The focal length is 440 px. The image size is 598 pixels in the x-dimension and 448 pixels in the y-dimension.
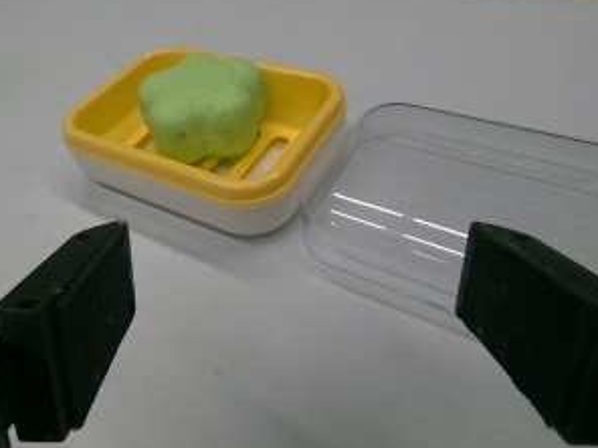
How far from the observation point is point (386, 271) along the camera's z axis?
0.188 m

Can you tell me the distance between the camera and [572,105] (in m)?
0.256

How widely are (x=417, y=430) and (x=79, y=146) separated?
0.191 m

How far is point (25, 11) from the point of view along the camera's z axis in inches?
15.99

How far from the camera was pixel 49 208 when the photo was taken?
224mm

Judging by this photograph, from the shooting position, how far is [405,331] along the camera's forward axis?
17.1 cm

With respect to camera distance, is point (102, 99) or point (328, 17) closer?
point (102, 99)

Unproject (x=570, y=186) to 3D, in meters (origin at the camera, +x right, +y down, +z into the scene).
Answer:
(0.125, -0.017, 0.214)

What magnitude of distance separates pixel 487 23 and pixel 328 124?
19.3 centimetres

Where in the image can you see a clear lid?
(485,190)

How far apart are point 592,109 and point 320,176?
6.24 inches

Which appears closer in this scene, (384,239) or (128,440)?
(128,440)

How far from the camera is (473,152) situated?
0.233m

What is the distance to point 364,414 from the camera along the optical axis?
15.1 centimetres

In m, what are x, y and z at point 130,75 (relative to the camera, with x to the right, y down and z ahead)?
(-0.097, -0.085, 0.245)

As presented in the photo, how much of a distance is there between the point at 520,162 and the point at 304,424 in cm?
16.5

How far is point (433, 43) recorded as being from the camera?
311mm

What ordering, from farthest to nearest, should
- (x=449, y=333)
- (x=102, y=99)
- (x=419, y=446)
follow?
1. (x=102, y=99)
2. (x=449, y=333)
3. (x=419, y=446)
